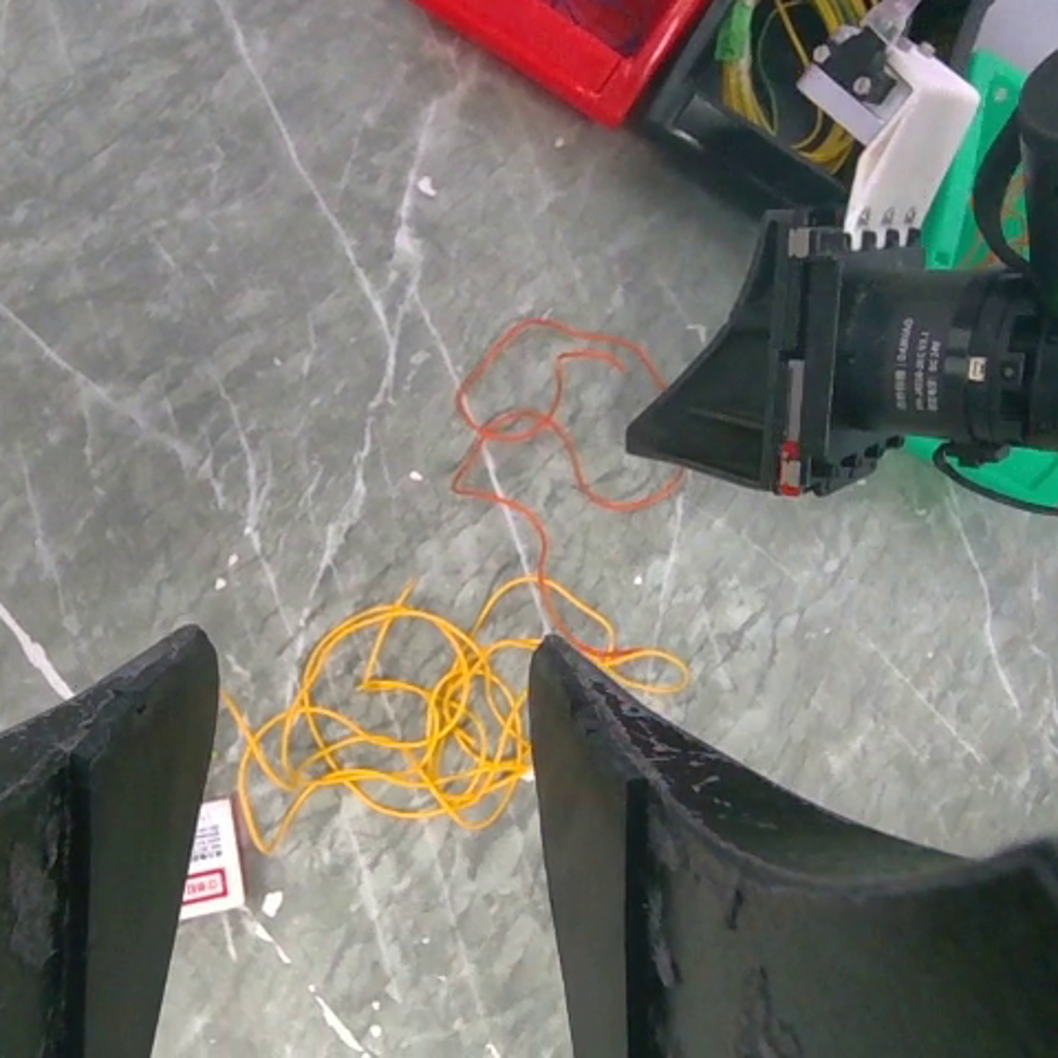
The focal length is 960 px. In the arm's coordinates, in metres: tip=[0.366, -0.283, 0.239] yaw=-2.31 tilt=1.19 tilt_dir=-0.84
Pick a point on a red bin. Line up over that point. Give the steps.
Red bin: at (589, 45)
Spot straight below the gripper: (252, 746)
Offset right in the picture ~ 0.128 m
Offset up in the picture ~ 0.309 m
Picture right, in the arm's axes = (cos(yaw), sin(yaw)) = (cos(-2.31), sin(-2.31)) = (-0.674, -0.739)
Picture up, in the arm's axes = (-sin(yaw), cos(yaw)) = (0.739, -0.674)
Move = offset right * picture right + offset up * picture up = 0.128 * (-0.674, -0.739) + 0.309 * (0.739, -0.674) = (0.142, -0.303) m
New position = tip + move = (0.366, -0.283) + (0.142, -0.303) = (0.508, -0.586) m
Distance to move = sqrt(0.142**2 + (-0.303)**2) = 0.335 m
Lined up before the move (within 0.02 m)? 0.335 >= 0.02, so no
